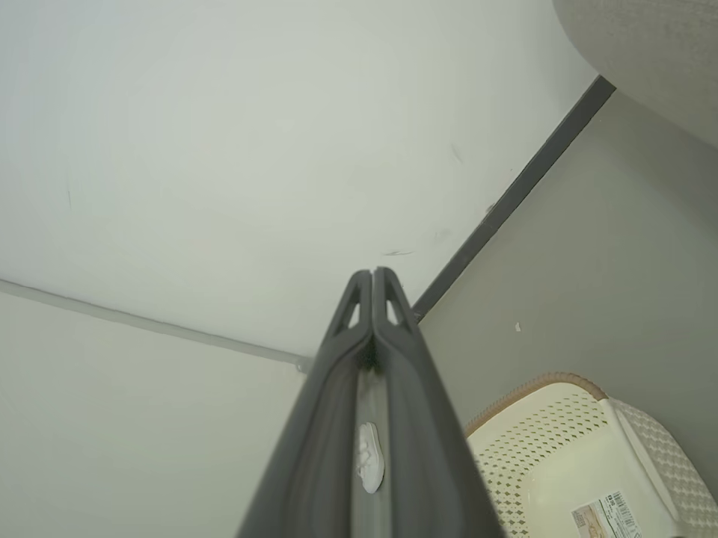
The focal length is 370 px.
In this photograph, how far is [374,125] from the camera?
0.615 metres

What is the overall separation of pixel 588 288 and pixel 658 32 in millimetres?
399

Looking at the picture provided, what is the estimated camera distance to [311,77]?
558 millimetres

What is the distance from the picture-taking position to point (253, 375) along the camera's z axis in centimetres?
91.9

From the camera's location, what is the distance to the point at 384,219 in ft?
2.436

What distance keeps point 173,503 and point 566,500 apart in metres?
0.660

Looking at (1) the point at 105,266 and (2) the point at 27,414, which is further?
(1) the point at 105,266

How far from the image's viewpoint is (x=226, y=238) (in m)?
0.749

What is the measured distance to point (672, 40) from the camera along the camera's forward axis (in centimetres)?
21.4

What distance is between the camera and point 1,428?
2.042ft

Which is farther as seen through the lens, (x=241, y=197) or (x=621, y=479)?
(x=241, y=197)

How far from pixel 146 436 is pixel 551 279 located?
2.671ft

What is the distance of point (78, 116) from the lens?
1.861ft

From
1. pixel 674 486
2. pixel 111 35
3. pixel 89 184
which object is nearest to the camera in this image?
pixel 674 486

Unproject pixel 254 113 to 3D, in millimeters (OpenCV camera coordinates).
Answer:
(-167, -249, 588)

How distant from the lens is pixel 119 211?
689 mm

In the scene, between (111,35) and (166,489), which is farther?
(166,489)

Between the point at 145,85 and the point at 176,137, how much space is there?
0.086m

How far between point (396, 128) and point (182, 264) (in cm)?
52.3

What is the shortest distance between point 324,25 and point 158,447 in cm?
81.0

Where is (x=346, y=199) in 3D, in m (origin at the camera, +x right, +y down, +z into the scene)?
(-0.024, -0.133, 0.706)

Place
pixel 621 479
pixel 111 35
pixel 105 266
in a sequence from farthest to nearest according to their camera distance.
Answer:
pixel 105 266, pixel 111 35, pixel 621 479

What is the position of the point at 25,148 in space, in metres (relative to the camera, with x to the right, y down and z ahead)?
(-0.559, -0.202, 0.592)
